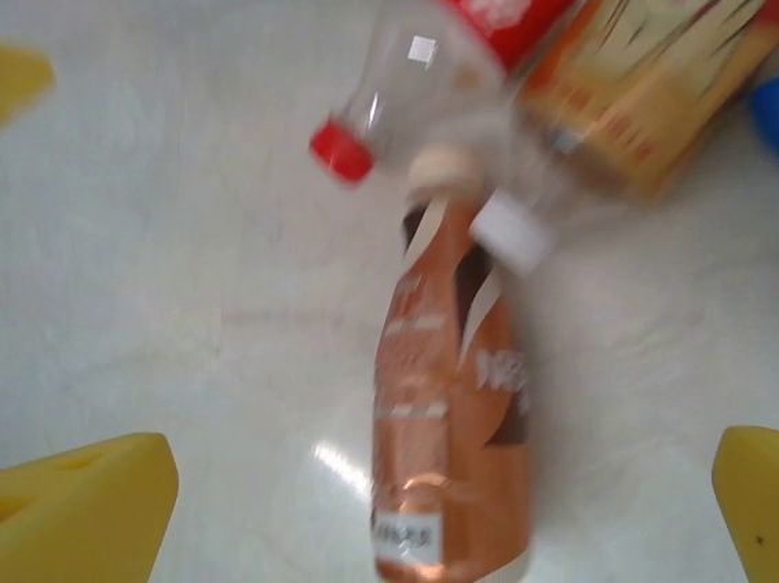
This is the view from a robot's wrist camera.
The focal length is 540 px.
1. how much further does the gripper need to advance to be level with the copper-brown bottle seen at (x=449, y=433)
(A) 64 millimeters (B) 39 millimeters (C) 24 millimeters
(A) 64 millimeters
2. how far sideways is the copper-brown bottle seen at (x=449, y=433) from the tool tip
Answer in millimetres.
Right by 3 millimeters
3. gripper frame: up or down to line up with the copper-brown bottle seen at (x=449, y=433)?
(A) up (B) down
(B) down
